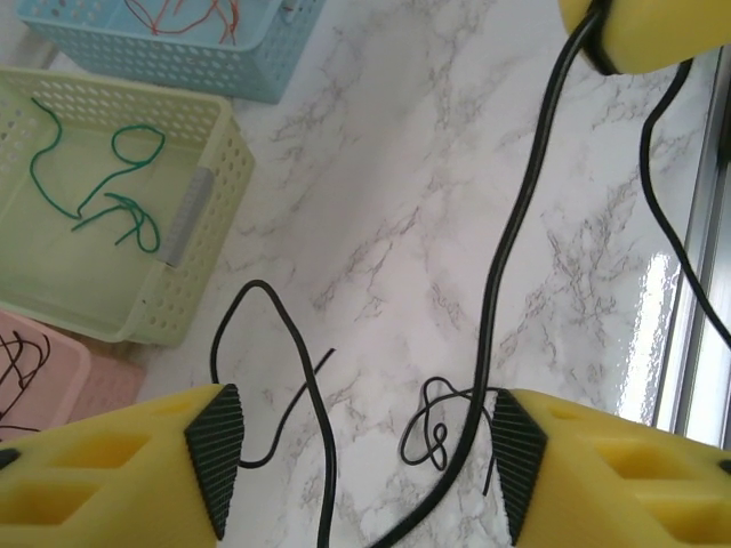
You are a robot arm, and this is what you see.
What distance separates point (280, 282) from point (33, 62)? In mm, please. 463 millimeters
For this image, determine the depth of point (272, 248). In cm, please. 40.4 centimeters
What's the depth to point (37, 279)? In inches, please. 17.2 inches
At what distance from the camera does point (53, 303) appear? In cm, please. 42.4 centimeters
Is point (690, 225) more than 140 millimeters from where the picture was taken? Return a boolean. true
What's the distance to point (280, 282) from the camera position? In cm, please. 39.2 centimeters
